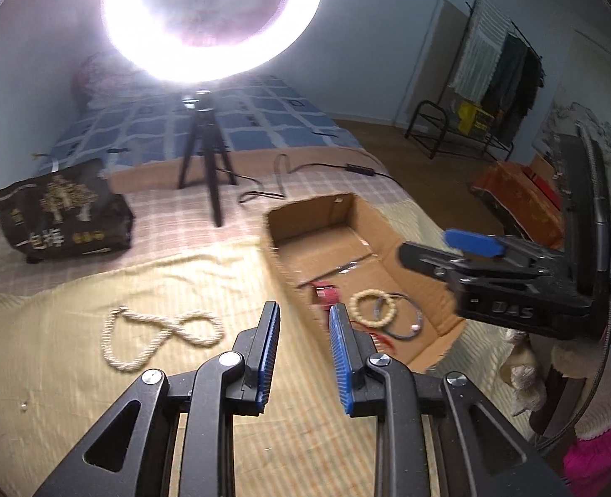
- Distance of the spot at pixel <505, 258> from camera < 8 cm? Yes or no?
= no
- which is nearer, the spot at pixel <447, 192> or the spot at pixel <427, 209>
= spot at pixel <427, 209>
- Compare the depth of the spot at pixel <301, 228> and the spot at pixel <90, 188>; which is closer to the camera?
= spot at pixel <90, 188>
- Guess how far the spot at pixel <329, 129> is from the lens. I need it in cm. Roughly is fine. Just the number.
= 77
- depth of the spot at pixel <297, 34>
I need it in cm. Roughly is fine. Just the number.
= 25
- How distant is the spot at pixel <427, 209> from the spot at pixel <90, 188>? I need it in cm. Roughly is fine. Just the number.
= 131
